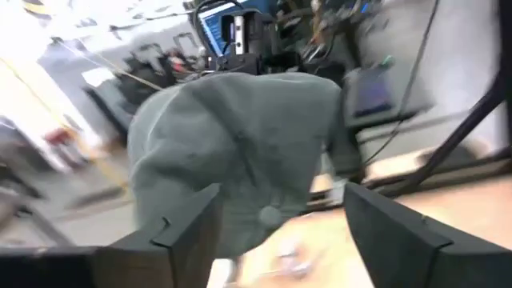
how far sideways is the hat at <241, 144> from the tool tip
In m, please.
0.021 m left
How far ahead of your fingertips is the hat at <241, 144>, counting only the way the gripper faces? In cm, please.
6.0 cm
